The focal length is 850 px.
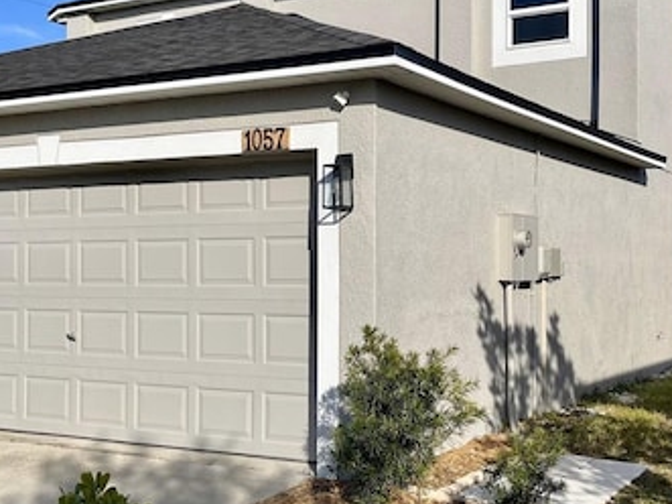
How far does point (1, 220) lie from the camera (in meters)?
8.32

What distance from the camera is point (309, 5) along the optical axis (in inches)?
528

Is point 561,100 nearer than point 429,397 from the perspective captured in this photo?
No

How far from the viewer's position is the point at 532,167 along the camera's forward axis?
28.3 ft

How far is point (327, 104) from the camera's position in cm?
638

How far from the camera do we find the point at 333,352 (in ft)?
20.6

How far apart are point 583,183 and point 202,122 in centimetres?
498

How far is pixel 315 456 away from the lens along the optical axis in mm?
6527

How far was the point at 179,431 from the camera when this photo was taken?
7219 millimetres

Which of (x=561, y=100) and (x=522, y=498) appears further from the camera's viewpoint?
(x=561, y=100)

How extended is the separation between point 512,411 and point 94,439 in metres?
3.90

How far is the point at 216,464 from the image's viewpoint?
674cm

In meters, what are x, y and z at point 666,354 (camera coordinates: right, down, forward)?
(5.09, 1.58, 12.68)

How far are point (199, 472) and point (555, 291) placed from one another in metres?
4.43

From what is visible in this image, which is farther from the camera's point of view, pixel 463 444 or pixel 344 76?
pixel 463 444

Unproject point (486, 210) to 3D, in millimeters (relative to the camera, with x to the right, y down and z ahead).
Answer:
(1392, -385, 7755)

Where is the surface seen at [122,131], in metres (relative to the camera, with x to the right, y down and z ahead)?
(-1.79, -1.02, 7.33)

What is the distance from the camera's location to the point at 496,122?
7940mm

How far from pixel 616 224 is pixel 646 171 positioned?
1655 mm

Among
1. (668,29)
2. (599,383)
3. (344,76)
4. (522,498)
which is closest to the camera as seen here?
(522,498)

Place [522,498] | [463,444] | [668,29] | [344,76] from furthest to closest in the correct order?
[668,29] → [463,444] → [344,76] → [522,498]

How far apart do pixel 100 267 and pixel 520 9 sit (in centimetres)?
704

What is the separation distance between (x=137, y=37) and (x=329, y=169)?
11.7 ft
